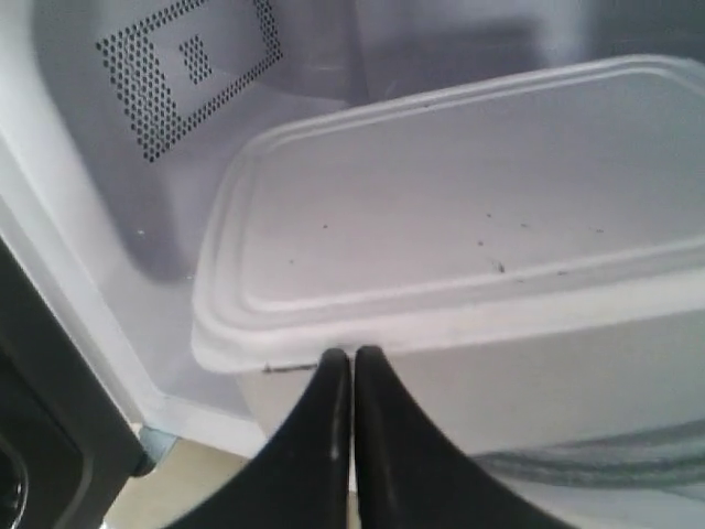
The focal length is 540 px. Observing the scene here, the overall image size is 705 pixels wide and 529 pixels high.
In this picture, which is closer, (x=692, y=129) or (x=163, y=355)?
(x=692, y=129)

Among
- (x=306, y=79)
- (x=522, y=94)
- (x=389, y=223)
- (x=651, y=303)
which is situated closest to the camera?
(x=651, y=303)

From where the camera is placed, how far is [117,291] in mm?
201

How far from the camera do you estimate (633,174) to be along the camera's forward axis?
15.9 centimetres

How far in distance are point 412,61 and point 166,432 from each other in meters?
0.310

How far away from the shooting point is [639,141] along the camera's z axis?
0.172 metres

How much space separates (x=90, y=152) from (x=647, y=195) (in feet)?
0.595

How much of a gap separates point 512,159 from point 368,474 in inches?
5.08

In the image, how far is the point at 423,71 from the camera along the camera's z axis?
1.355ft

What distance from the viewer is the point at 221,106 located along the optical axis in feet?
0.945

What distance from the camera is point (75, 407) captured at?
203 mm

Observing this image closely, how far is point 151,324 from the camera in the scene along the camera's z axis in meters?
0.217

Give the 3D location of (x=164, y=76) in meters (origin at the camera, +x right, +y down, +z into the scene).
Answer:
(-0.083, -0.074, 0.246)

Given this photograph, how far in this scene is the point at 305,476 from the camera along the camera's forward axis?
0.229ft

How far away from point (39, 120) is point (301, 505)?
0.161m

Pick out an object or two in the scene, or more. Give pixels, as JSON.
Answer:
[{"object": "container", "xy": [475, 208]}]

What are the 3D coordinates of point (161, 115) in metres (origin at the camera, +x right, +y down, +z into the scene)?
(-0.084, -0.056, 0.243)

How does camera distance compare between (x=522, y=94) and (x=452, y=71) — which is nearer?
(x=522, y=94)
